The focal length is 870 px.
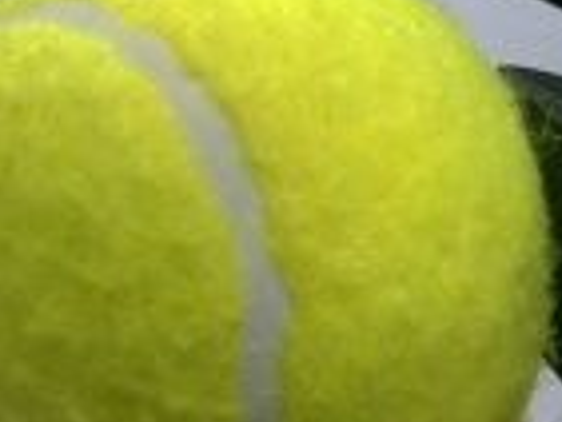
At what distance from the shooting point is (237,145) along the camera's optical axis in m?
0.073

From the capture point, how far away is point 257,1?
0.079 meters

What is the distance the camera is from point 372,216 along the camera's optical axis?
7.5 centimetres

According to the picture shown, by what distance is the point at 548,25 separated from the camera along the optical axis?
596 mm

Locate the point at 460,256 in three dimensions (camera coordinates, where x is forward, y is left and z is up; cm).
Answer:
(8.0, -1.5, -0.4)

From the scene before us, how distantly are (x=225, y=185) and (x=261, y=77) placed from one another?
0.033 feet

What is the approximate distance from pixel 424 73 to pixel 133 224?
0.031 meters

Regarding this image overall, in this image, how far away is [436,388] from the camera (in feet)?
0.261

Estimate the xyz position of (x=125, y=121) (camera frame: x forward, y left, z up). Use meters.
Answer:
(0.072, 0.013, 0.008)

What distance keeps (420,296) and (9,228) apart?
0.036 m

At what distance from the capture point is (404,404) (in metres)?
0.078

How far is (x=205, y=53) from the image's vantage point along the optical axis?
0.246 feet

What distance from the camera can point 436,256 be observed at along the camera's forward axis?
7.8cm

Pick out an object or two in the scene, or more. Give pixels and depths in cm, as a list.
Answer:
- held ball [213,256]: 7.2 cm
